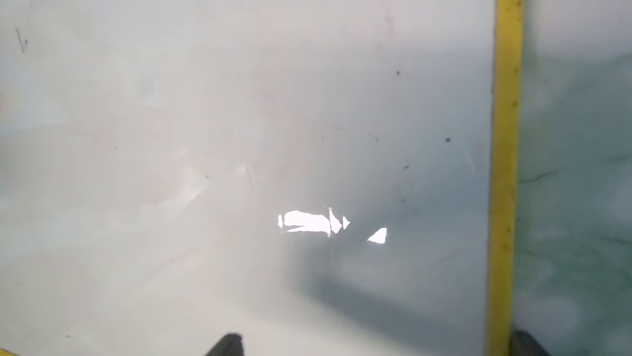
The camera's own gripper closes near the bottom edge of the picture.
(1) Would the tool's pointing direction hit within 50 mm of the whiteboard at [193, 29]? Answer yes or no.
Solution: No
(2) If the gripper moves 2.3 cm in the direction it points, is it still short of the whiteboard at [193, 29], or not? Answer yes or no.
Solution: Yes
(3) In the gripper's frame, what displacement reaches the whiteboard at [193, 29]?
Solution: Left 56 mm, up 70 mm, forward 56 mm
